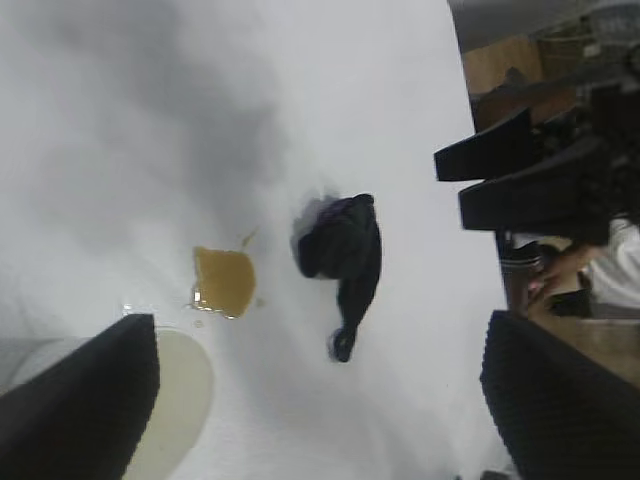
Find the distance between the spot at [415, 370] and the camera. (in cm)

52.7 cm

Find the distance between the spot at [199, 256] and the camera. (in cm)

33.2 cm

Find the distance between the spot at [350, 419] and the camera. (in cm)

43.9 cm

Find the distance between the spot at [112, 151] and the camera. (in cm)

29.3 cm

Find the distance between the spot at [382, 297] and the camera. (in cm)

49.0 cm

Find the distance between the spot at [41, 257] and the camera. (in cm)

25.8 cm

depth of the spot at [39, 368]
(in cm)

22.3 cm

